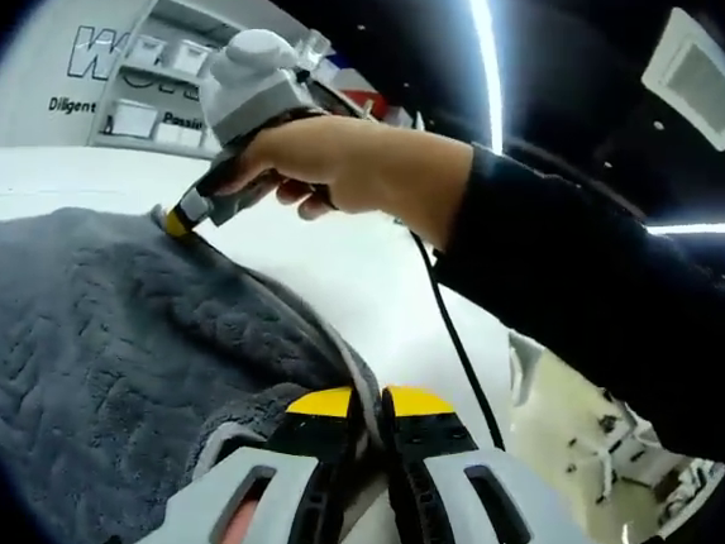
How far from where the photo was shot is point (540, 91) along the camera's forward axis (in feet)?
7.162

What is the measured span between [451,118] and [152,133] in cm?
463.2

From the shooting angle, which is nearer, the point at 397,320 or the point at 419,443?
the point at 419,443

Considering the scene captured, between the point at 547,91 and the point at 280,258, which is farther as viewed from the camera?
the point at 547,91

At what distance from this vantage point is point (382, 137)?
13.6 centimetres

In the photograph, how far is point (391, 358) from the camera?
213mm

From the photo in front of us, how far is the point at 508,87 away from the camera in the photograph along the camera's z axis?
2499mm

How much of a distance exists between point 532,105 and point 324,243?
3852mm

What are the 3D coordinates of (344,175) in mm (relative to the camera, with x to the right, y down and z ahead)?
(-10, -56, 150)

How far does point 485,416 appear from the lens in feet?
0.578

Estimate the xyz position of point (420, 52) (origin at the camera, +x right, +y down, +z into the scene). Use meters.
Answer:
(0.716, -2.737, 2.489)

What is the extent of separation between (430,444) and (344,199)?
14.2cm

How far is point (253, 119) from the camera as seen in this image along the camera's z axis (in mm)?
142

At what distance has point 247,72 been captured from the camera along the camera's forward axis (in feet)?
0.410

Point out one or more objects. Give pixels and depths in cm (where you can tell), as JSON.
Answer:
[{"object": "white counter", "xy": [375, 282], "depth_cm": 36.8}, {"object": "grey towel", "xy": [96, 358]}]

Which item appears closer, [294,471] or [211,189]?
[294,471]

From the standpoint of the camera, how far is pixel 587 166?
311.7 centimetres

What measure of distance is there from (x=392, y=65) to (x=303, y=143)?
4.066 m
